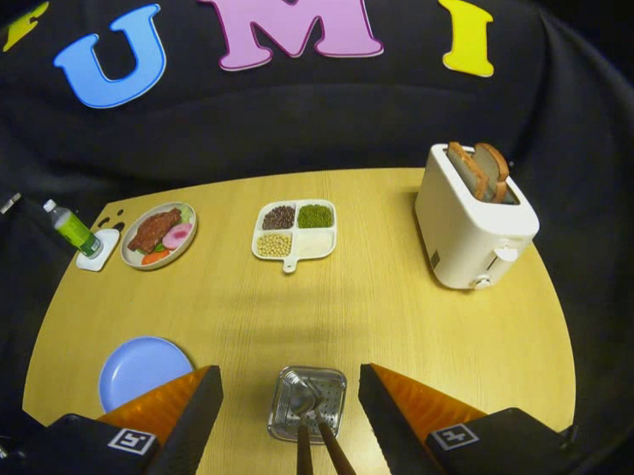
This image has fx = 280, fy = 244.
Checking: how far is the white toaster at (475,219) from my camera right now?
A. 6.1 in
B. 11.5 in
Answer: B
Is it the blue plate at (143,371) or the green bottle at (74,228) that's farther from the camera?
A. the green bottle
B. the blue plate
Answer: A
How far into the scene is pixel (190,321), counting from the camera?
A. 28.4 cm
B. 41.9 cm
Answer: B
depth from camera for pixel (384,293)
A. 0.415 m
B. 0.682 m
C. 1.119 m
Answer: A
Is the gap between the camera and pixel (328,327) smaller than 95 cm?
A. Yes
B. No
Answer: A
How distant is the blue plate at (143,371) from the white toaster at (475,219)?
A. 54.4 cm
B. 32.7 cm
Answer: A
